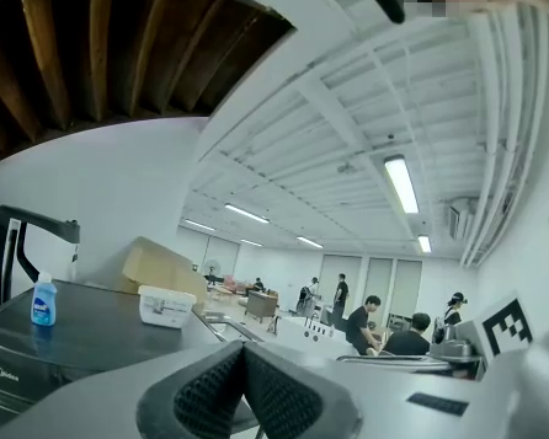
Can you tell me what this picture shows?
A wide-angle view from a gripper shows a bright white room with several people in dark clothes in the background, and a dark surface with a few household items on the left.

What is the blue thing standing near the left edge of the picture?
A bottle of blue liquid

Verify: the point at (x=314, y=185) has smaller depth from the camera than the point at (x=331, y=271). (Y/N)
Y

So how far away from us is the point at (x=392, y=267) in this picture in feet?
Around 15.5 ft

Do you think the point at (x=124, y=284) or the point at (x=201, y=287) is closer to the camera?
The point at (x=124, y=284)

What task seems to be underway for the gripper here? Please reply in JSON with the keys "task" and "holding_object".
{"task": "unclear; the gripper is near a dark surface with a few items on it", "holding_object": false}

Tell me which of the point at (x=155, y=264) and the machine at (x=88, y=325) is more distant from the lens.
The point at (x=155, y=264)

